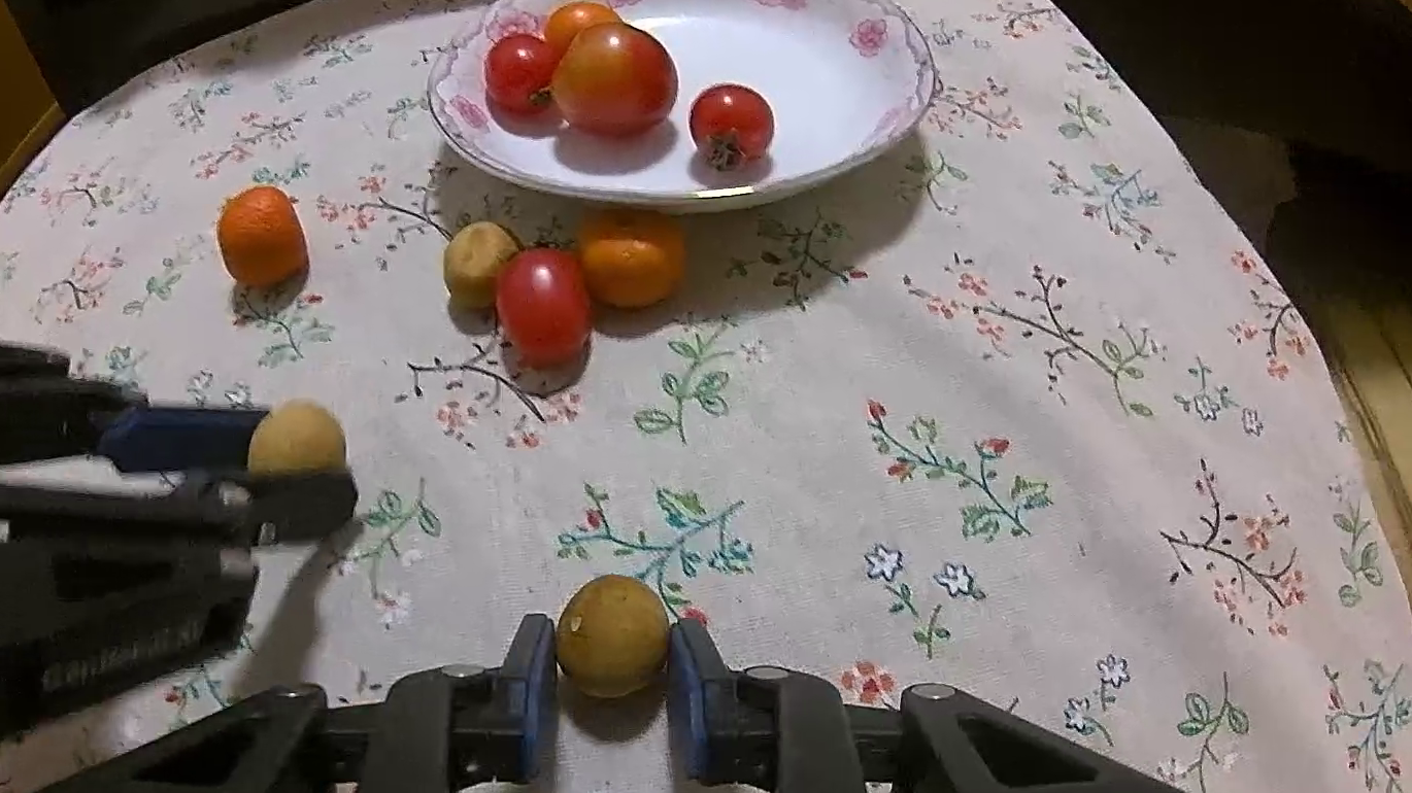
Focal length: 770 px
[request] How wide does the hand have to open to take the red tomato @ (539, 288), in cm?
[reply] Close to 2.6cm.
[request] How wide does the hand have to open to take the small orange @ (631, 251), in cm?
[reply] Close to 3.0cm.
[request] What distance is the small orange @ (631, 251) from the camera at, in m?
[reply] It's about 0.214m away.
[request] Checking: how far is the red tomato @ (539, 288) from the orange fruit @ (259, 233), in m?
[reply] My estimate is 0.108m.
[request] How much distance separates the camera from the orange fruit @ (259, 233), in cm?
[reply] Approximately 23.5cm.
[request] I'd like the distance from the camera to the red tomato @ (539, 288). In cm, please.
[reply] Close to 21.0cm.
